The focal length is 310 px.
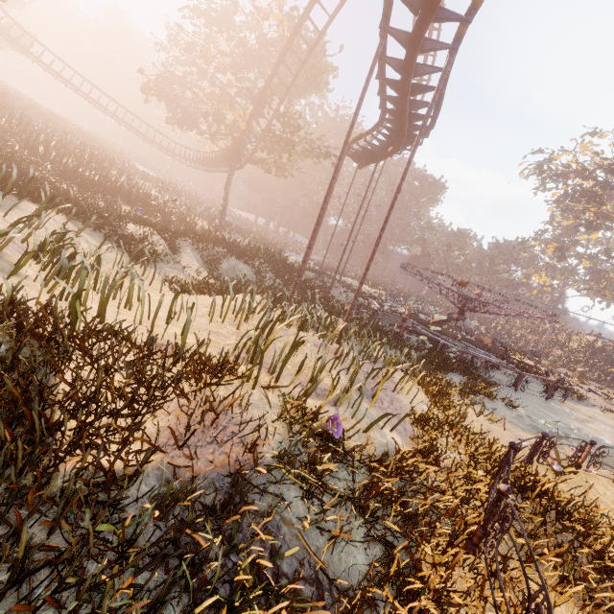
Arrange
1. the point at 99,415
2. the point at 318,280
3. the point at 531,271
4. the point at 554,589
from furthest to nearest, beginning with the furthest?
the point at 531,271
the point at 318,280
the point at 554,589
the point at 99,415

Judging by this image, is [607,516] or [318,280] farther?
[318,280]

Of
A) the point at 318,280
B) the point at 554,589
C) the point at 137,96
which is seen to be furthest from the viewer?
the point at 137,96

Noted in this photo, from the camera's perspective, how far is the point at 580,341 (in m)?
40.4

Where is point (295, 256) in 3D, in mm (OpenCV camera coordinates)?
(-1702, -7147, 43562)

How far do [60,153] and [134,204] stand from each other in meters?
4.55

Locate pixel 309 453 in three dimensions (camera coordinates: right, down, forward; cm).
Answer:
(3, 208, 436)

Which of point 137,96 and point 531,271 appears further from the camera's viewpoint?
point 137,96

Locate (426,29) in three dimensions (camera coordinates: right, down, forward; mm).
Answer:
(2971, -6909, 7637)

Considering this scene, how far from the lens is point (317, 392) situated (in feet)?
21.1

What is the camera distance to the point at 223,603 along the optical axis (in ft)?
7.18

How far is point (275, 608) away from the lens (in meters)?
2.41

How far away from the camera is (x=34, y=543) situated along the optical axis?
2.18 metres

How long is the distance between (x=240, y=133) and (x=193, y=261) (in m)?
16.1

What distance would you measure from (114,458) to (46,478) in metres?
0.51

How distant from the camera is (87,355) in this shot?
438 centimetres

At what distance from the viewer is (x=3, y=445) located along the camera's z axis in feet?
8.45

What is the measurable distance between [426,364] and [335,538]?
10.3 meters

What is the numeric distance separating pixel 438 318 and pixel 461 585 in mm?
11256

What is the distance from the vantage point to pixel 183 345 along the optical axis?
15.7ft

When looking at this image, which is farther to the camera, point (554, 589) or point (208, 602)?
point (554, 589)

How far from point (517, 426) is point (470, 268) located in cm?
7360

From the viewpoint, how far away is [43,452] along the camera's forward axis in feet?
9.21
